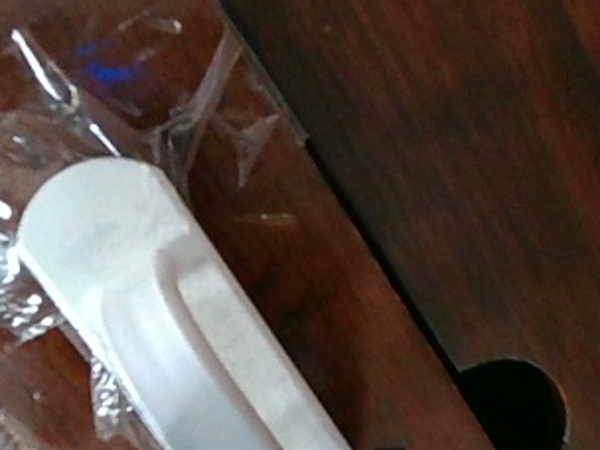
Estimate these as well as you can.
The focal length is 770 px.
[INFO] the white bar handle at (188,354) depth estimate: 13.8 centimeters
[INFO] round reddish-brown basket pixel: Not visible
